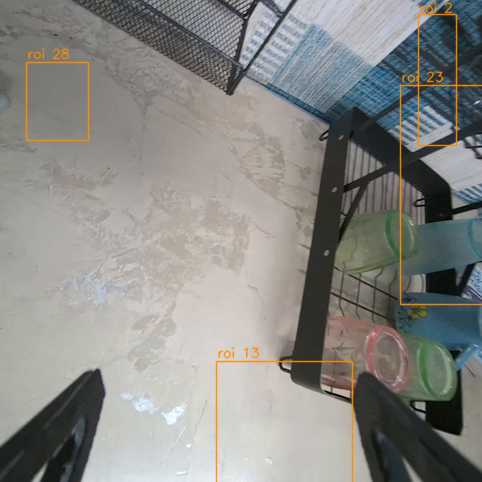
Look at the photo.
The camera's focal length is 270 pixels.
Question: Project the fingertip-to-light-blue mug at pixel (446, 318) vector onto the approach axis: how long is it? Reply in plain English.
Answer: 23.3 cm forward.

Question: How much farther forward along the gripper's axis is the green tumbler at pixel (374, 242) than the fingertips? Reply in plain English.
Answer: About 25.2 cm.

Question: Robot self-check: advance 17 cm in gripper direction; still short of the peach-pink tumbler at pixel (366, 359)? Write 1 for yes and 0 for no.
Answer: 0

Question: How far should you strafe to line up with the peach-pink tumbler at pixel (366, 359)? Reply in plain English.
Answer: For the peach-pink tumbler at pixel (366, 359): 14.3 cm to the right.

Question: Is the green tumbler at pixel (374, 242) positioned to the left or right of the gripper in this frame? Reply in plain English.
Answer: Pretty sure it's right.

